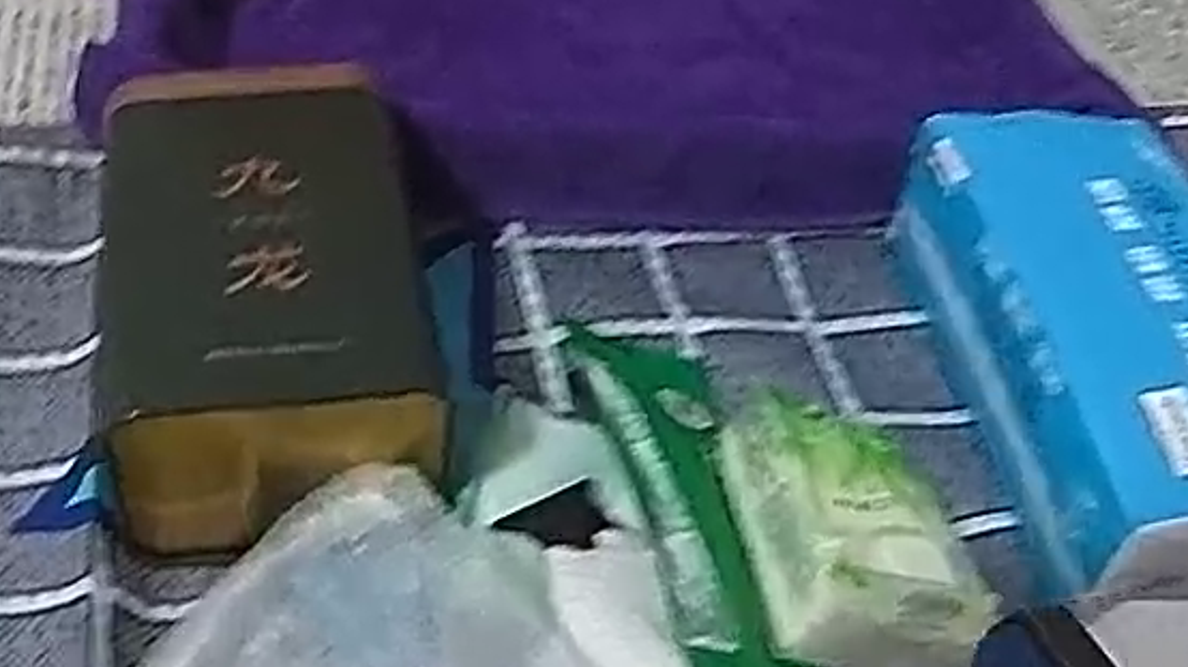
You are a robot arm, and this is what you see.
Cropping away the half of the image without the blue tissue pack at (1109, 350), which half would be kept, right or left?
Right.

Is it untrue that the blue tissue pack at (1109, 350) is not left of the green wipes pack at (841, 532)?
No.

